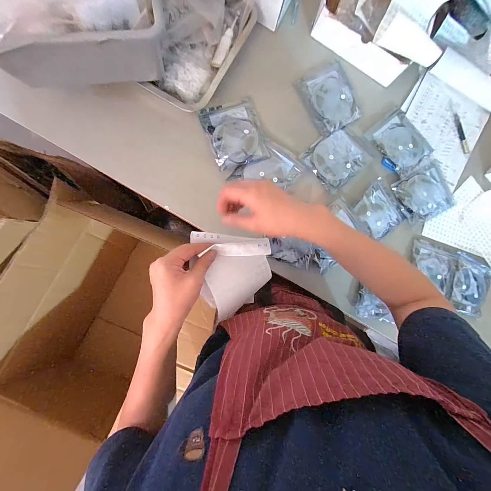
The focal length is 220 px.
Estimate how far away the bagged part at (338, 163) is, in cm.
52.9
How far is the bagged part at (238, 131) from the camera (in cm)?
50.1
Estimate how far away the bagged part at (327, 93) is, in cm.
53.8
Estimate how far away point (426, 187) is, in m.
0.56
